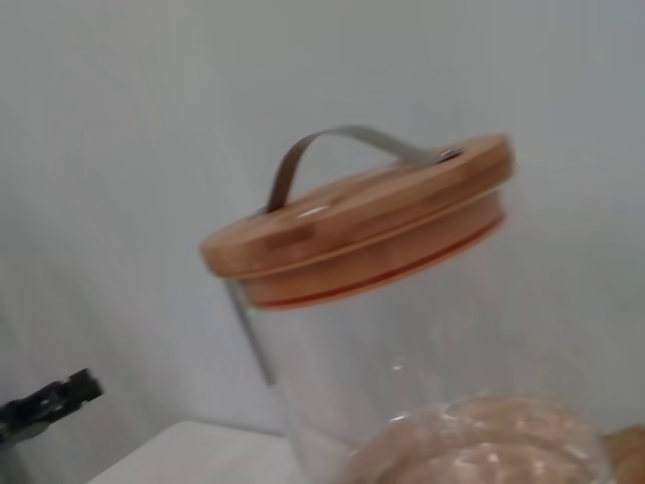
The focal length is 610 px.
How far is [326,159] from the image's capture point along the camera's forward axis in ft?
1.38

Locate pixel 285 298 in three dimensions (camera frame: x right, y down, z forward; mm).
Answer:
(-18, 23, 258)

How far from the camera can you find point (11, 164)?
103.1 centimetres

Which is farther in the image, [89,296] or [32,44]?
[89,296]

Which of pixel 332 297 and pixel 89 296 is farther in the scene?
pixel 89 296

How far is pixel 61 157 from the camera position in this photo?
91.7 centimetres

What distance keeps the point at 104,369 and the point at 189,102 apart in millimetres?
632

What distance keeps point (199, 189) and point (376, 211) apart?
54.8 centimetres

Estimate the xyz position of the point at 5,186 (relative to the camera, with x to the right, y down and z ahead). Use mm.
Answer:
(-566, -101, 1078)

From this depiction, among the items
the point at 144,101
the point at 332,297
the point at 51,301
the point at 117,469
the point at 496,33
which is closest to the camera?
the point at 332,297

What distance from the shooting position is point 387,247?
238mm

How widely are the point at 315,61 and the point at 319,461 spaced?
1.747 ft

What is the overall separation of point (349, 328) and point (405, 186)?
0.41 metres

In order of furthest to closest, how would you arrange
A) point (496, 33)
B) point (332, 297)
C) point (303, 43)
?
1. point (303, 43)
2. point (496, 33)
3. point (332, 297)

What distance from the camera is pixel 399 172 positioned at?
29.4 cm

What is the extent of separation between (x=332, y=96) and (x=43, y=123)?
2.190ft

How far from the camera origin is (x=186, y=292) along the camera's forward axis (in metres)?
0.86

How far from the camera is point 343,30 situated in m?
0.36

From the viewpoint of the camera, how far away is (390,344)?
0.57m

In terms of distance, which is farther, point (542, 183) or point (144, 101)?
point (144, 101)

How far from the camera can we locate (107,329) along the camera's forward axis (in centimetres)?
105.0

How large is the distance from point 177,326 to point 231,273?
0.68 metres

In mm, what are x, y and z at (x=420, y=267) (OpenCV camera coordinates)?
(37, 10, 245)
